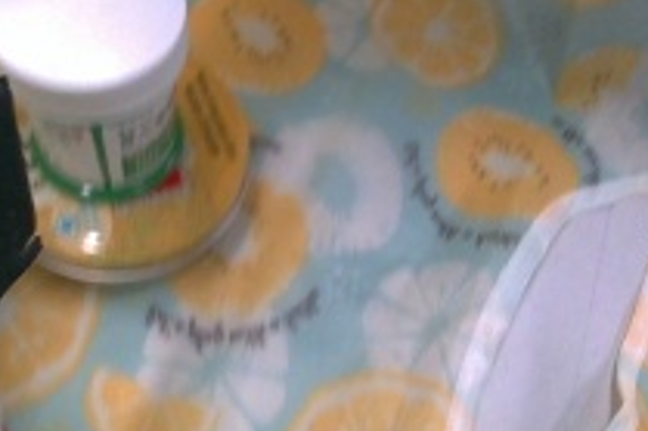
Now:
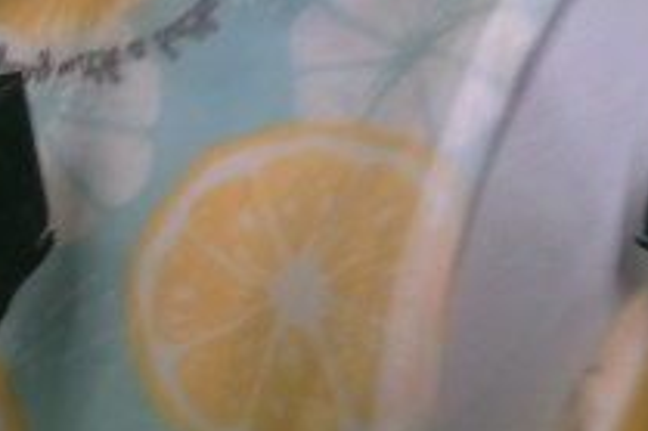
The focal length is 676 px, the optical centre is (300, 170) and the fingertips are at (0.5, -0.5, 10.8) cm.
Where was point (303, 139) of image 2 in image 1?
[374, 381]
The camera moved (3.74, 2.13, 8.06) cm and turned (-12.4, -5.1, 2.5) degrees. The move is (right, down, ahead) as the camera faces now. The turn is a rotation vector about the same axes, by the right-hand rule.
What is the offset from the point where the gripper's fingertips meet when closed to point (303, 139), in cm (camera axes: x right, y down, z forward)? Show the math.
In image 1: (374, 381)
Lens distortion: small
Corrected for the turn = (374, 381) rotated by (12.4, 5.1, -2.5) degrees = (437, 226)
Disparity in x = 437 - 303 = 134 px
Pixels from centre = 437 - 300 = 137 px
Depth = (focal length × move right - pixels from centre × move ahead) / disparity = (676 × 3.74 - 137 × 8.06) / 134 = (2528.24 - 1104.22) / 134 = 1424.02 / 134 = 10.6 cm
Right of the camera = (x - centre x) × depth / focal length = (303 - 300) × 10.6 / 676 = 0.0 cm
Down from the camera = (y - centre y) × depth / focal length = (139 - 170) × 10.6 / 676 = -0.5 cm
From the fingertips = (right, down, depth) - fingertips = (0.0, -0.5, 10.6) - (0.5, -0.5, 10.8) = (-0.5, 0.0, -0.2) cm
Between the fingers? yes
